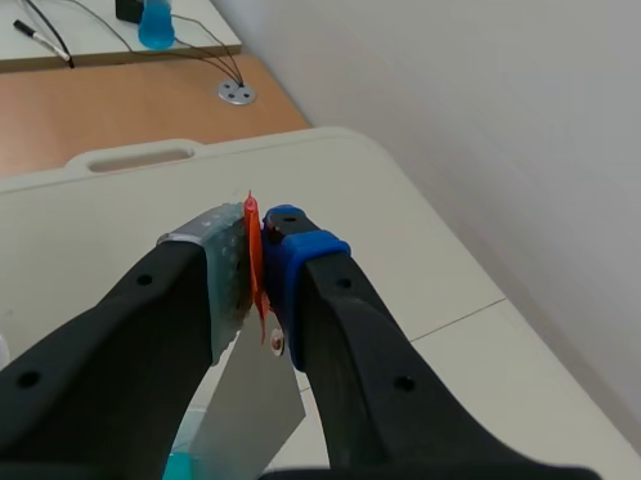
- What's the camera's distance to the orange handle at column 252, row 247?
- 12.0 cm.
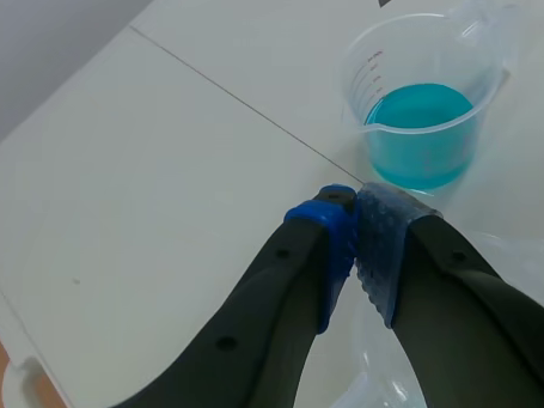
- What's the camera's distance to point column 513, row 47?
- 34.1 cm.
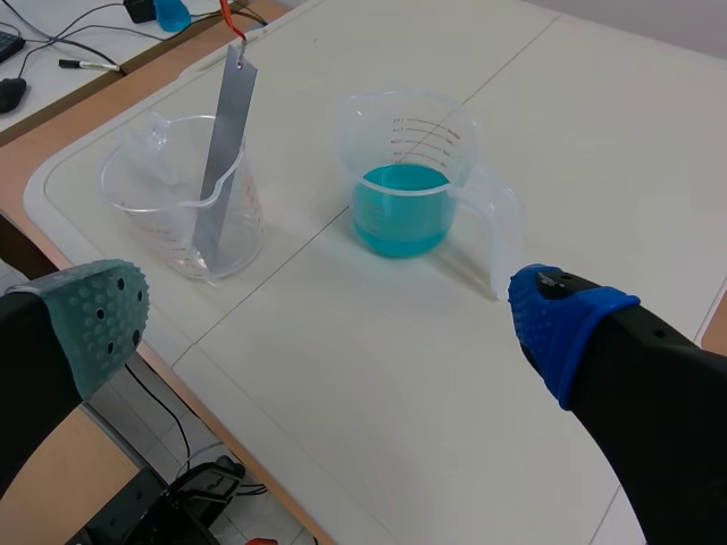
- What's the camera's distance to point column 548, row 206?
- 34.8 cm.
